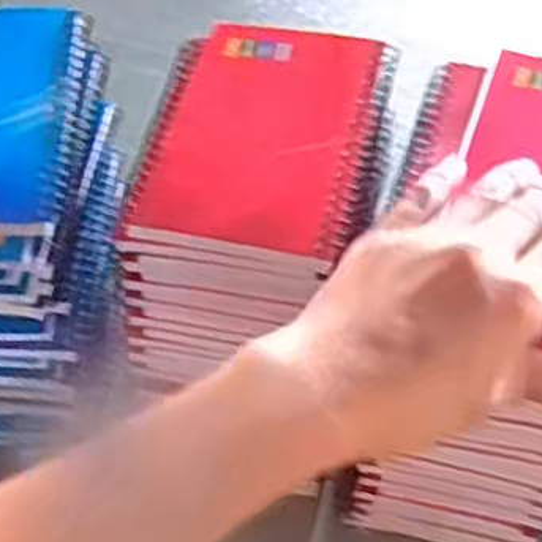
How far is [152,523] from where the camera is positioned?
0.982ft

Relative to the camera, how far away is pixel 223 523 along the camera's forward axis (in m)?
0.31

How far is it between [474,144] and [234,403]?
7.05 inches

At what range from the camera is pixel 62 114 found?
447 mm

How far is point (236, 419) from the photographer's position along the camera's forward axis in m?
0.31

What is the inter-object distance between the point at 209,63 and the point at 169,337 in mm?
124

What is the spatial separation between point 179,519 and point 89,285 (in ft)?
0.64

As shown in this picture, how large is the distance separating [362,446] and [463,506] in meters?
0.19

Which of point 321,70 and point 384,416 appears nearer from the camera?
point 384,416

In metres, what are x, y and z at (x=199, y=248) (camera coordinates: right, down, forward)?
(-0.028, -0.009, 0.414)

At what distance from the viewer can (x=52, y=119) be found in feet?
1.45

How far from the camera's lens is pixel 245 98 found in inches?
18.25

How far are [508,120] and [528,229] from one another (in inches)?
3.50

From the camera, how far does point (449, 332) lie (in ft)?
1.06

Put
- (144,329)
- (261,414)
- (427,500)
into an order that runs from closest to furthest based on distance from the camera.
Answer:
(261,414), (144,329), (427,500)

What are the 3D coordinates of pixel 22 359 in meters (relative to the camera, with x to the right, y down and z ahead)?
(-0.114, 0.041, 0.477)

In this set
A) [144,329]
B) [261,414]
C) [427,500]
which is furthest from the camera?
[427,500]

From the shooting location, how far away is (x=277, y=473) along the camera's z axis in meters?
0.31

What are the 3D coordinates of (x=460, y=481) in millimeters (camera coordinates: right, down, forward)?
(88, 97, 477)

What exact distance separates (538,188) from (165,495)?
18.9cm

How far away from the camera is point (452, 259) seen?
1.102ft

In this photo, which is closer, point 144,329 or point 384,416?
point 384,416
